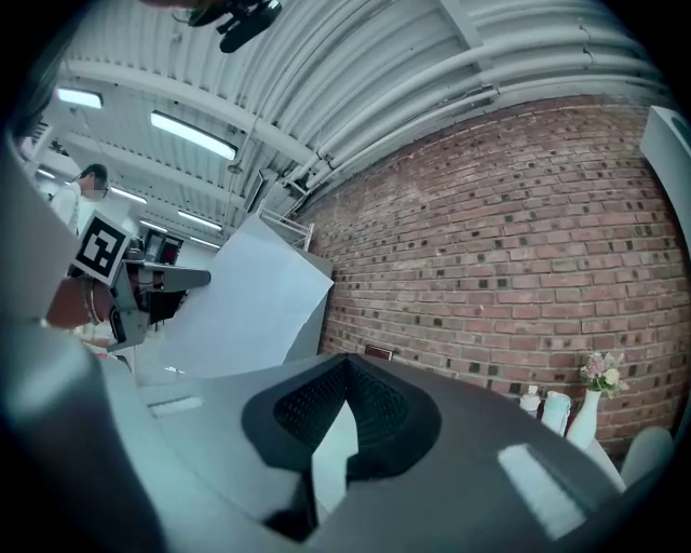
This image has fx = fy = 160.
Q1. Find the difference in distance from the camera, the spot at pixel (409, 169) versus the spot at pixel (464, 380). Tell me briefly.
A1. Approximately 51.0 cm.

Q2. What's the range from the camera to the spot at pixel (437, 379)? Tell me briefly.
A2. Looks like 6.7 cm.

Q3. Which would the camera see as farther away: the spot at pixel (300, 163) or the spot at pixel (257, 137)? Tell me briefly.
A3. the spot at pixel (300, 163)

